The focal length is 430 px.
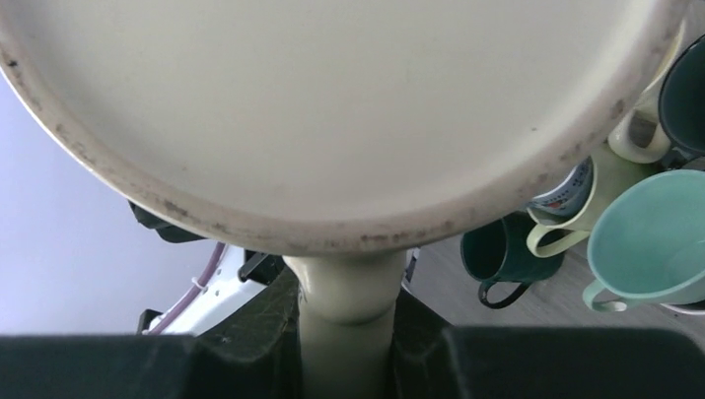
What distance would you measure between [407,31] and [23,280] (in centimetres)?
85.6

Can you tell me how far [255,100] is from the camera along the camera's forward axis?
0.064 metres

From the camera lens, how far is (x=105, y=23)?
67 mm

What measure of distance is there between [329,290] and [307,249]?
0.047 ft

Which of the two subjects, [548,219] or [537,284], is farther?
[537,284]

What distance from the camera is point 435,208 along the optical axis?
6.1 cm

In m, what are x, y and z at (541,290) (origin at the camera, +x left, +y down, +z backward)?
(-0.229, 0.110, -0.514)

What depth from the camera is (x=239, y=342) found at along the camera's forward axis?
69mm

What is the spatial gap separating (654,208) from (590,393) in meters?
0.339

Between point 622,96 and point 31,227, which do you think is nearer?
point 622,96

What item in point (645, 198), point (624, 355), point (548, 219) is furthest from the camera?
point (548, 219)

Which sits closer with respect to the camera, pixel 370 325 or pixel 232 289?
pixel 370 325

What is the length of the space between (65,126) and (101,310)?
816 millimetres

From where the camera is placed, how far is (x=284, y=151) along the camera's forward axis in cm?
6.3

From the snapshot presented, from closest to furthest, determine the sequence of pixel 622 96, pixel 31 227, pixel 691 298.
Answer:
pixel 622 96 < pixel 691 298 < pixel 31 227

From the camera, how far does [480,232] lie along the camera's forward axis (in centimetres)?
53.3

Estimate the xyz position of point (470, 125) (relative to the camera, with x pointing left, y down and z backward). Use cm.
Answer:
(-1.7, -1.1, -6.2)

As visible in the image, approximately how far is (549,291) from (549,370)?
0.529 metres

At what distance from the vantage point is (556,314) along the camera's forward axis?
489 millimetres

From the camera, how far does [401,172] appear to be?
0.204 feet

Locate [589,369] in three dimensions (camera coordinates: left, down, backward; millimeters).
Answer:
(-18, 13, -32)

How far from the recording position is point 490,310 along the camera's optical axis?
59.8 centimetres
